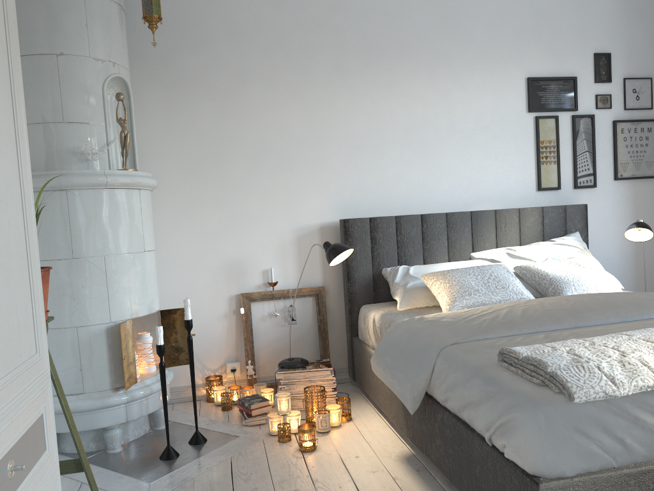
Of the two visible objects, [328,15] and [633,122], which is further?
[633,122]

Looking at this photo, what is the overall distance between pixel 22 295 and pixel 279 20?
2.88 meters

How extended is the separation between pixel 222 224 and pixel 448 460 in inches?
78.0

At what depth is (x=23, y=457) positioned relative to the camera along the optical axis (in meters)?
0.98

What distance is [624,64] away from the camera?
3.96 metres

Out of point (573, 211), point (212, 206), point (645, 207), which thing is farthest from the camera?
point (645, 207)

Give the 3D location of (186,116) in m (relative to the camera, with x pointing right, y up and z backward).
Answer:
(-0.84, 0.84, -3.39)

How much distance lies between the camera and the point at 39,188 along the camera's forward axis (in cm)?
254

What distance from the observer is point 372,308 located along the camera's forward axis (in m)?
3.28

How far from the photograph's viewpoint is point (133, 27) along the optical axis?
3309 millimetres

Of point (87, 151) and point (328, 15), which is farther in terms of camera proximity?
point (328, 15)

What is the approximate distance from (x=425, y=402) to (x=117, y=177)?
5.64 feet

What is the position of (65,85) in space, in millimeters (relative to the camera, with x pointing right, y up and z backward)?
(-1198, 780, -2593)

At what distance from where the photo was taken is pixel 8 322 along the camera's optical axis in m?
0.95

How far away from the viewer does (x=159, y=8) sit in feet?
9.93

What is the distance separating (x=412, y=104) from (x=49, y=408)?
10.0ft

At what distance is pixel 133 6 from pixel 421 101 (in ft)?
6.04

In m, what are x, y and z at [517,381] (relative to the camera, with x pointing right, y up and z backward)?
(0.58, -0.38, -1.72)

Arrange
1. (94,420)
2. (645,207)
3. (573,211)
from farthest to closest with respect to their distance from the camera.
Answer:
(645,207) → (573,211) → (94,420)

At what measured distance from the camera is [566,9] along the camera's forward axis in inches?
151

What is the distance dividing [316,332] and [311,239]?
60 cm

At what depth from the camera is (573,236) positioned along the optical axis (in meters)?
3.67

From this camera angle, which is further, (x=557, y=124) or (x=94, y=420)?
(x=557, y=124)
